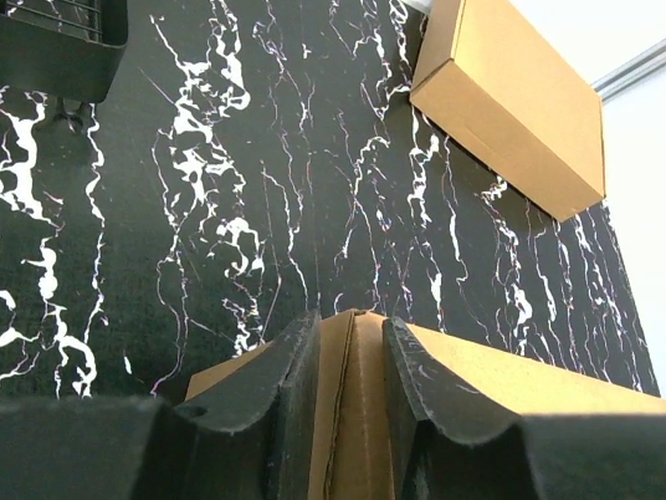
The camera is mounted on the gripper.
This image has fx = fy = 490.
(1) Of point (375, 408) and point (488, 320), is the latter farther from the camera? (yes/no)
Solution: Yes.
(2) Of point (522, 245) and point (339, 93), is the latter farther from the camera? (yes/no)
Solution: No.
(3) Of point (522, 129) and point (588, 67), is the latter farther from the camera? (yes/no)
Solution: Yes.
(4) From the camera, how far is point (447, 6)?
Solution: 534 millimetres.
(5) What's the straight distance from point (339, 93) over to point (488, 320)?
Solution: 257 millimetres.
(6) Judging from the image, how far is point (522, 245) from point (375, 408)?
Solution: 438 millimetres.
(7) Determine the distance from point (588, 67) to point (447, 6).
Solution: 350 millimetres.
